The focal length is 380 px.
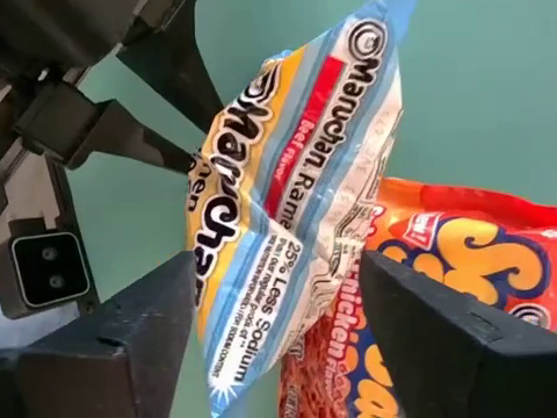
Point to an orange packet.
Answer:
(485, 285)

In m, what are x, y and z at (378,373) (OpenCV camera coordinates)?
(0.037, 0.062, 0.145)

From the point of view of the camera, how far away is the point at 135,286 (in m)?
0.080

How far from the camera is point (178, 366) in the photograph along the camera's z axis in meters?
0.088

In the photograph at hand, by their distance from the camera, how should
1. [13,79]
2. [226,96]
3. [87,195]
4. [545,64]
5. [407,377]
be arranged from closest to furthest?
1. [407,377]
2. [13,79]
3. [545,64]
4. [226,96]
5. [87,195]

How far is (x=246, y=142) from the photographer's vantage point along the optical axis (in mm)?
136

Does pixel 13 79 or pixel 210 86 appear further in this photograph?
pixel 210 86

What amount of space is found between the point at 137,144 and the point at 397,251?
0.359ft

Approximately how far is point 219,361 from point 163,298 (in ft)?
0.196

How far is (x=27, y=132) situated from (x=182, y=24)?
70 millimetres

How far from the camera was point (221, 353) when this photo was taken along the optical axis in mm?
125

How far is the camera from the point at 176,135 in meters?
0.222

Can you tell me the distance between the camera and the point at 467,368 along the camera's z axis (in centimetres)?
6.5

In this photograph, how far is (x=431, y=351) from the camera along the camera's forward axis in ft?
0.244

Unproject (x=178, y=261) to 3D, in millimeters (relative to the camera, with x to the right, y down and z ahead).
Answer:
(-26, 14, 96)

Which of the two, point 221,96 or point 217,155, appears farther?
point 221,96

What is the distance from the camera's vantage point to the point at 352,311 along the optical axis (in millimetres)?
151

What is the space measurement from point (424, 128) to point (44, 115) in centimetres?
15.4
